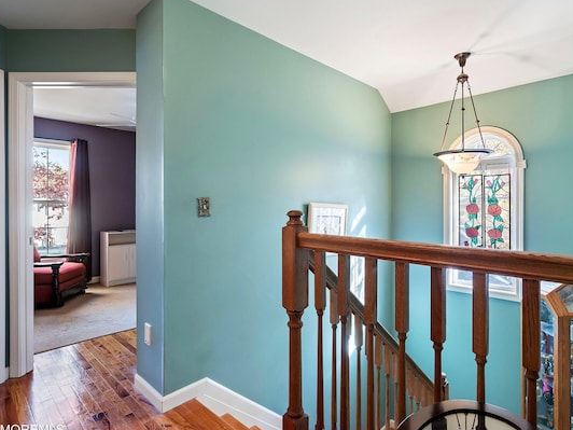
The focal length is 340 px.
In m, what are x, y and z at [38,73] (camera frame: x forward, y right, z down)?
(2.40, -1.67, -0.95)

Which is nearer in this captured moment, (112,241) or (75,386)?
(75,386)

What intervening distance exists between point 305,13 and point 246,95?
69 cm

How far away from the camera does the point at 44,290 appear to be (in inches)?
166

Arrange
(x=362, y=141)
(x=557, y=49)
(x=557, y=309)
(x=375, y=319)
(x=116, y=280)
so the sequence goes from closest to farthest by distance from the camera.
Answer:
1. (x=375, y=319)
2. (x=557, y=309)
3. (x=557, y=49)
4. (x=362, y=141)
5. (x=116, y=280)

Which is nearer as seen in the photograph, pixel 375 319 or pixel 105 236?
pixel 375 319

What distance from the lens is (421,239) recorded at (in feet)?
13.0

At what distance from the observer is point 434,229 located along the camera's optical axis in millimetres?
3852

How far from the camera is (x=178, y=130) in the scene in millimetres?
2093

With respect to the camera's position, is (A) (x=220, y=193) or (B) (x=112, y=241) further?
(B) (x=112, y=241)

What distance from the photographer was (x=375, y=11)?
2.33m

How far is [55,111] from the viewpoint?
4835 millimetres

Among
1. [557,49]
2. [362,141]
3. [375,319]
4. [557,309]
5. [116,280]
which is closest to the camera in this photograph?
[375,319]

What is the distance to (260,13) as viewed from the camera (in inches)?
93.0

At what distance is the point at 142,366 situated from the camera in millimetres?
2218

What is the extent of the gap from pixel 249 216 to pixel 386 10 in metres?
1.70

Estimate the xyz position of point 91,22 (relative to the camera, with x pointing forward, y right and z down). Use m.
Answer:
(2.33, -1.28, -1.27)

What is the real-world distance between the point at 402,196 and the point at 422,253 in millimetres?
3441

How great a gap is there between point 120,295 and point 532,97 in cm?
548

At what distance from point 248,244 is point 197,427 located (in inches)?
45.6

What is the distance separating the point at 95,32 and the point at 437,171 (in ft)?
11.2

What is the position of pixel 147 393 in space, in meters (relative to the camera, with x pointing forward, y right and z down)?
(2.12, -0.85, 1.10)

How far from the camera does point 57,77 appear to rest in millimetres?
2398
